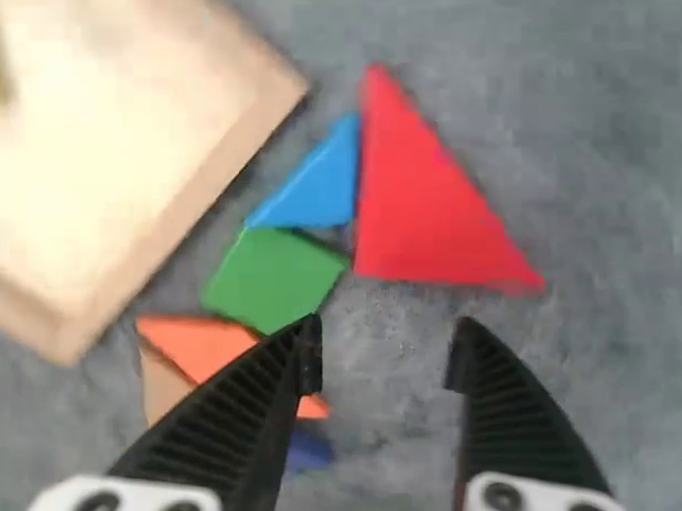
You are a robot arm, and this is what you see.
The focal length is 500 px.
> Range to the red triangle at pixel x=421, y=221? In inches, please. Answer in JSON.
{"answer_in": 6.6}
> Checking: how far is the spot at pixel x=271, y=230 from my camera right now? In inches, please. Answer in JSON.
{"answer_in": 6.4}
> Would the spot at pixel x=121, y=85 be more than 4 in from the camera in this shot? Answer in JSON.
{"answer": true}
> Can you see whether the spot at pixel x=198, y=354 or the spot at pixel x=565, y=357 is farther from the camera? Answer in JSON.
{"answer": "spot at pixel x=565, y=357"}
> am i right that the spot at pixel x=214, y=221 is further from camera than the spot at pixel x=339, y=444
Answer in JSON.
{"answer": false}
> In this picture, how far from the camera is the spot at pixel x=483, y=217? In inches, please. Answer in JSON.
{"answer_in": 6.7}
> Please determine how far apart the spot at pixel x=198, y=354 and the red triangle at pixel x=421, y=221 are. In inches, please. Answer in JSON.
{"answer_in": 3.5}
